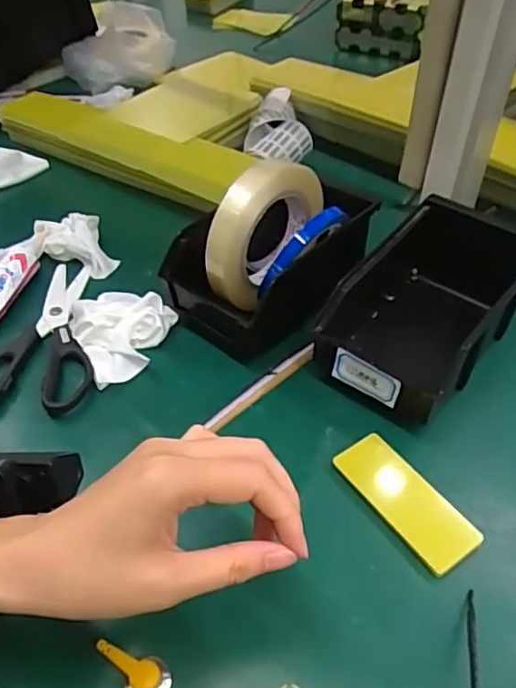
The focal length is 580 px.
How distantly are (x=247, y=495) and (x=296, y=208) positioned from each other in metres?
0.295

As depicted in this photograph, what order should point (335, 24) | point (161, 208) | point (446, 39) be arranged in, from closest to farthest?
1. point (446, 39)
2. point (161, 208)
3. point (335, 24)

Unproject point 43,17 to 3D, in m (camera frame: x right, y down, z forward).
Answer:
(-0.338, -0.511, 0.919)

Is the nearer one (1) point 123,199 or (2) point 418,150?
(2) point 418,150

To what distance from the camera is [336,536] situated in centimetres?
36.4

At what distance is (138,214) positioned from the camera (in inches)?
25.61

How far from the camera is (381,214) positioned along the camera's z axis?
0.592m

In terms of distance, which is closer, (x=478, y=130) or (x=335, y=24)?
(x=478, y=130)

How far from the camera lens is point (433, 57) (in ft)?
1.543

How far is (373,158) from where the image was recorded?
68.3 centimetres

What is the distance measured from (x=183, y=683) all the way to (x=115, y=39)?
2.823ft

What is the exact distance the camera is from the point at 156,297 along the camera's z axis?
1.608 ft

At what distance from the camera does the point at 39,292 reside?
0.531m

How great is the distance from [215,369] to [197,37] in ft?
3.188

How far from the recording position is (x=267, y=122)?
0.669 metres

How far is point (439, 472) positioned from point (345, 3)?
789 mm

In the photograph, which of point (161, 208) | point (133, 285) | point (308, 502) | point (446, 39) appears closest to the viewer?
point (308, 502)

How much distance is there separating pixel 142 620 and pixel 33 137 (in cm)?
61.9

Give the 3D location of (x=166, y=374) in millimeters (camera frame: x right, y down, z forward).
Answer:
(-73, 25, 460)

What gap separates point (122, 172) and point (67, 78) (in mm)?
343

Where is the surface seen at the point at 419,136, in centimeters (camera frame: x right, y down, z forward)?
(14.0, -18.0, 52.2)

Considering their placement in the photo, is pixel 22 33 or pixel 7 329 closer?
pixel 7 329

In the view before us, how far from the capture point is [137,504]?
9.51 inches
